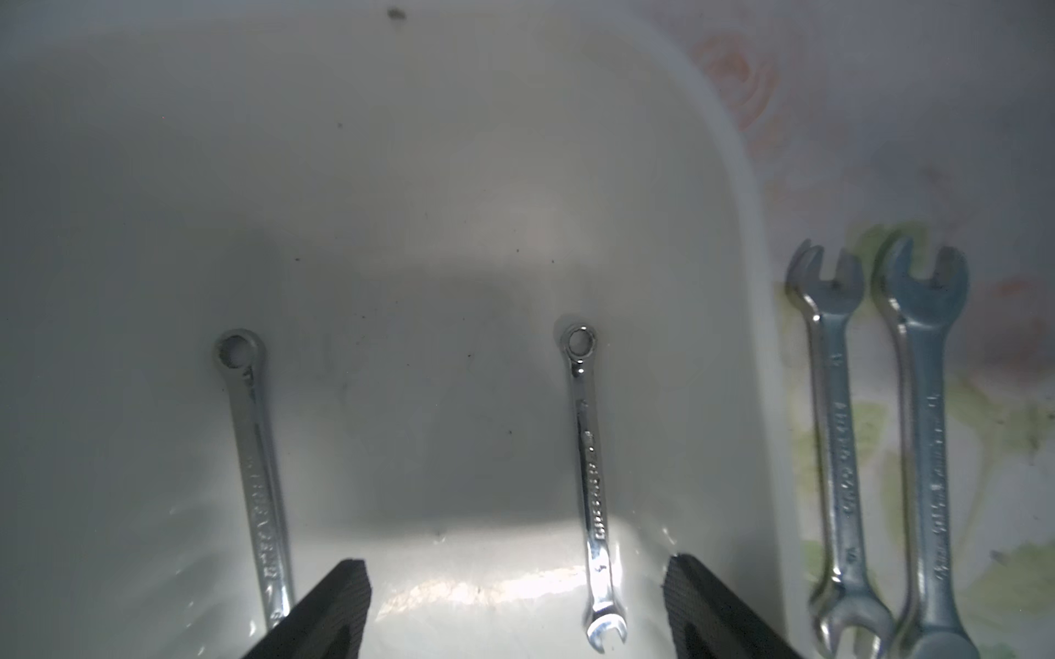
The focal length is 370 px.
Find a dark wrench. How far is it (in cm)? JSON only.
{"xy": [844, 605], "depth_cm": 14.3}
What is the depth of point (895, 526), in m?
0.14
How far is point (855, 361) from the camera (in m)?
0.14
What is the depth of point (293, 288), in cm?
12.4
